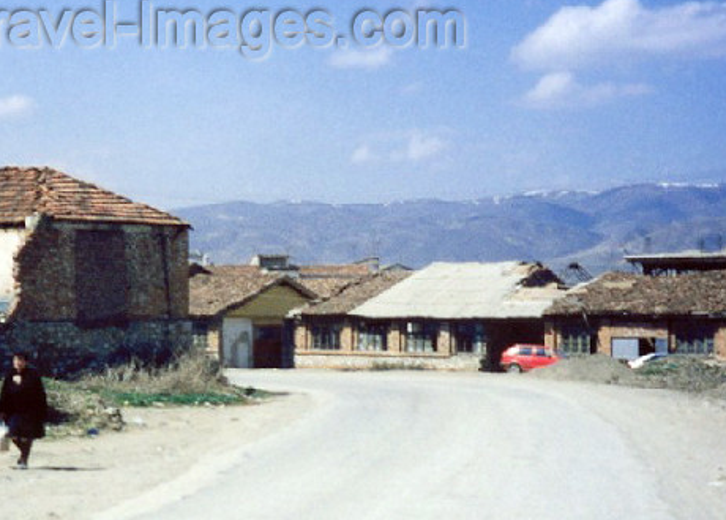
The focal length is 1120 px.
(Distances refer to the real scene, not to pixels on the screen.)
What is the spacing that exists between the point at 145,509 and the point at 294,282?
165 feet

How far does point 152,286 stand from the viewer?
3492 cm

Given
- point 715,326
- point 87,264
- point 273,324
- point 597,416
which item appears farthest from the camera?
point 273,324

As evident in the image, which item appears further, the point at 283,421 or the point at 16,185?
the point at 16,185

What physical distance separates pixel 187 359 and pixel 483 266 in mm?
33631

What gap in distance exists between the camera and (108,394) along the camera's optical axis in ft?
91.8

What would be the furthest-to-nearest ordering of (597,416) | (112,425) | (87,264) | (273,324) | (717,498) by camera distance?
(273,324)
(87,264)
(597,416)
(112,425)
(717,498)

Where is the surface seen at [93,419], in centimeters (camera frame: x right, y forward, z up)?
(-533, 2240, -316)

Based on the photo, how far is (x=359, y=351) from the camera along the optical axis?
191 feet

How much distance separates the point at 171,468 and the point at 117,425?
6010mm

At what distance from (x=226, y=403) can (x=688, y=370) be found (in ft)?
64.1

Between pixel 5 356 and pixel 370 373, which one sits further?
pixel 370 373

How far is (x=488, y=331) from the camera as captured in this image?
2135 inches

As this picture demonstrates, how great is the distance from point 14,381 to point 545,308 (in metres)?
38.9

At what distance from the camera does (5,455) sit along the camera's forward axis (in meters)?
17.6

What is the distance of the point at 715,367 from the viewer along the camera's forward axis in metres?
42.8

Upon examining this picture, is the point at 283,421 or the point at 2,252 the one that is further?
the point at 2,252

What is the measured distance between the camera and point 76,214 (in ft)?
107

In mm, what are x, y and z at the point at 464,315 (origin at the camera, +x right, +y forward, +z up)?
(4973, 54371, -2699)

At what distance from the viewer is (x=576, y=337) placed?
51.4m

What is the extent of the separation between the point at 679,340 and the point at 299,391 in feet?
61.9

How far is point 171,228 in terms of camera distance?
35.7 metres

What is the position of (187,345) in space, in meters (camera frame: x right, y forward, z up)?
(-5.59, 35.79, -2.71)
